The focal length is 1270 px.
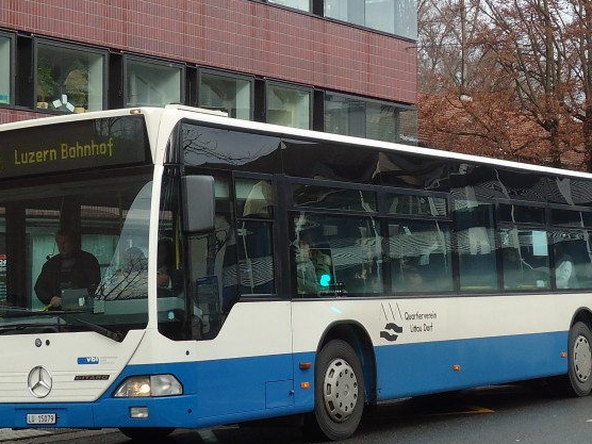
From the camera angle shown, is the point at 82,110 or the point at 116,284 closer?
the point at 116,284

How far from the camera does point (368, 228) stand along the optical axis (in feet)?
41.8

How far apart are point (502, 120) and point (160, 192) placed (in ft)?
102

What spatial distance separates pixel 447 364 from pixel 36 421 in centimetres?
499

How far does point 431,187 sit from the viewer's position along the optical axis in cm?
1383

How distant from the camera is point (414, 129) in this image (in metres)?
35.5

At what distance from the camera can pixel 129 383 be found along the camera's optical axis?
33.0 feet

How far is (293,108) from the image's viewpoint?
103ft

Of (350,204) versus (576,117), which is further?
(576,117)

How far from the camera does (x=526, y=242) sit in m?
15.6

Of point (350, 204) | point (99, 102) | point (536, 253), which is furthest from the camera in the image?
point (99, 102)

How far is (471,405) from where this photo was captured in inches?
631

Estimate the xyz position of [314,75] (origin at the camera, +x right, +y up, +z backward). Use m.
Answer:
(0.47, 3.68, -31.81)

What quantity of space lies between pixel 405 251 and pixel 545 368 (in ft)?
11.3

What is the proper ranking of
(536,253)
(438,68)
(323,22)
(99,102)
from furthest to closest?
(438,68) > (323,22) > (99,102) > (536,253)

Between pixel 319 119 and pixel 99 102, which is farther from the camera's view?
pixel 319 119

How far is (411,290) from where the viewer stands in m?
13.2

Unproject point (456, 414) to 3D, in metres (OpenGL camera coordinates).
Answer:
(1.85, -2.22, -14.68)

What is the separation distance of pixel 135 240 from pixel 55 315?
0.90 meters

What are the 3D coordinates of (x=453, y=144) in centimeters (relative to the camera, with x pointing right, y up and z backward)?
(526, 260, -4234)

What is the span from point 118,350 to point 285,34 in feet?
71.3

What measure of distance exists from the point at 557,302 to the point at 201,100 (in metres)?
14.5

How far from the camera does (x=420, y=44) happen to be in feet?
163
